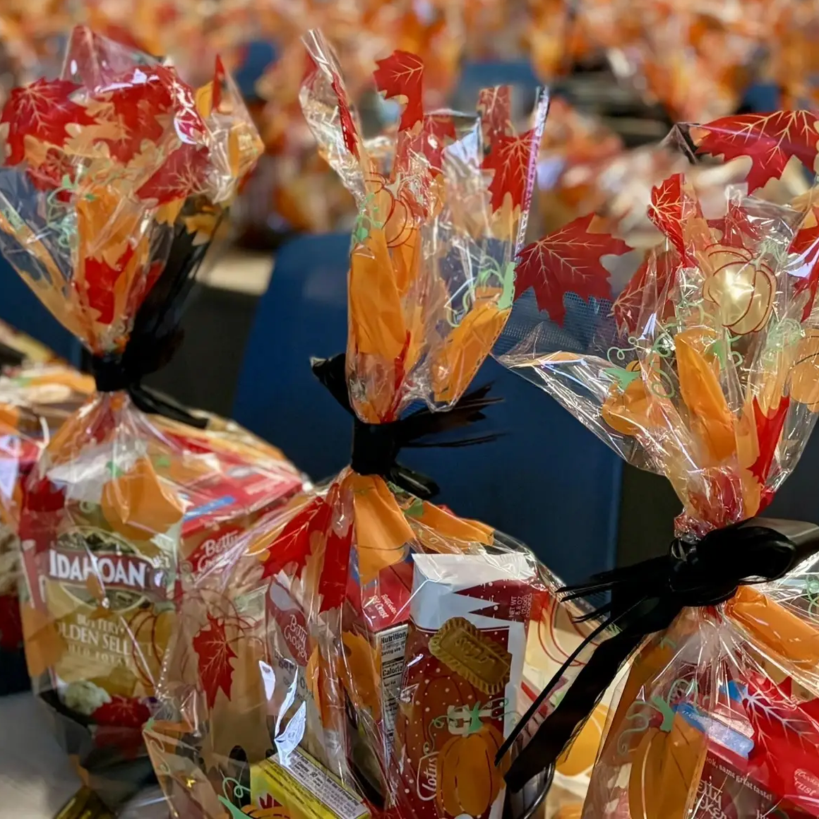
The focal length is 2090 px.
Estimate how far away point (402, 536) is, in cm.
112.7
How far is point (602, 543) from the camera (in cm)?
154.0
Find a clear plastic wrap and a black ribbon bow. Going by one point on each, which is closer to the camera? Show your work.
Clear plastic wrap: at (131, 450), depth ≈ 128.7 cm
Black ribbon bow: at (654, 614), depth ≈ 106.6 cm
Comparison: 106.6 < 128.7
Closer: black ribbon bow
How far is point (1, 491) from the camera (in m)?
1.358
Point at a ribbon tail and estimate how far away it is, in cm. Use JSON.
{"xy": [575, 705], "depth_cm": 107.2}
